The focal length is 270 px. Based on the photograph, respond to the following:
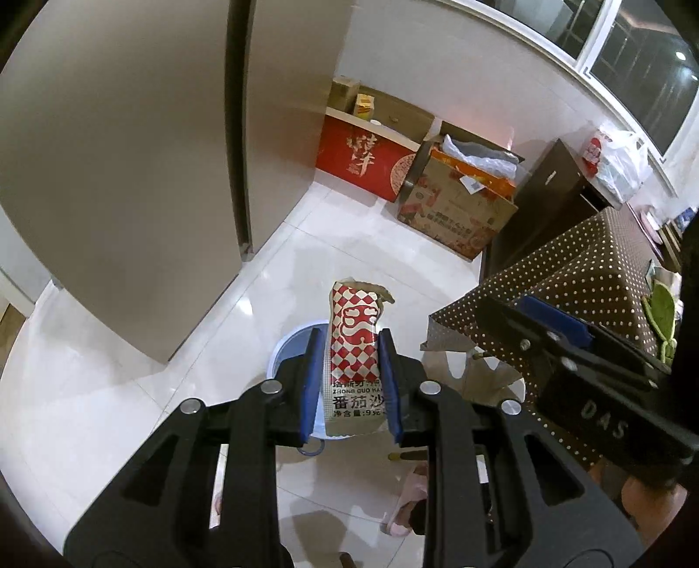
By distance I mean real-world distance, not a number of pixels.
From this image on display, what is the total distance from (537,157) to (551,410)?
1255mm

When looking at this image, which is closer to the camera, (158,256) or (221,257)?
(158,256)

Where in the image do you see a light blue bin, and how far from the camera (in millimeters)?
(284, 350), 519 millimeters

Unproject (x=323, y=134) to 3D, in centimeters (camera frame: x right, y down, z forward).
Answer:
(-12.0, -56.8, 103.6)

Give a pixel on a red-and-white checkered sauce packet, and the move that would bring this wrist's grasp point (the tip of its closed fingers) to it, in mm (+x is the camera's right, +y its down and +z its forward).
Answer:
(355, 345), offset (2, 0, -11)

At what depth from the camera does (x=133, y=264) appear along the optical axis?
1.173 ft

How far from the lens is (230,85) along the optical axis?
391mm

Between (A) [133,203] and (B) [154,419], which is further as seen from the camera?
(B) [154,419]

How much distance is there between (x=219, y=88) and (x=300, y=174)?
58.0 cm

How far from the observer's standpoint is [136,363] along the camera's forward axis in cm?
57.8

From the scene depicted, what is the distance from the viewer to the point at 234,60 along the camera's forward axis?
35.0 cm

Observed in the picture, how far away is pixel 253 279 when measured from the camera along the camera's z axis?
32.92 inches

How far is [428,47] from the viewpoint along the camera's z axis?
0.78 metres

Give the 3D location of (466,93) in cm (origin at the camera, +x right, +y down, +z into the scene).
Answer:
(47.4, -72.7, 86.9)

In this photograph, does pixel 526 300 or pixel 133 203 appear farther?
pixel 133 203

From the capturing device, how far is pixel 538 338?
0.09 metres

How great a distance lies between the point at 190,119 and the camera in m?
0.33

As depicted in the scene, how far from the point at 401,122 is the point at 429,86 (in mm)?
215

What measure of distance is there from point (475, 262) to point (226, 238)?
1.01m
